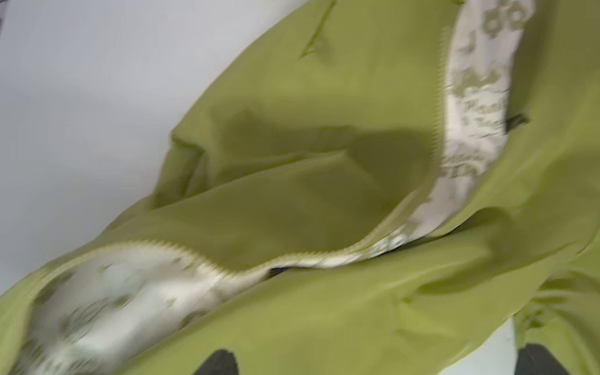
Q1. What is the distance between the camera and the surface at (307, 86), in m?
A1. 0.332 meters

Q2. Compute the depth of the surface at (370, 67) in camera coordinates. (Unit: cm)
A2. 29.8 centimeters

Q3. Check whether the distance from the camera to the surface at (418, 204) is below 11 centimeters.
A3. Nope

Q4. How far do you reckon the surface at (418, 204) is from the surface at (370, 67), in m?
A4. 0.115 meters

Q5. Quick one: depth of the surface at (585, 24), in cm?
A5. 24.6 centimeters

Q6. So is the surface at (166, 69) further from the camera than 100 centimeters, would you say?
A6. Nope

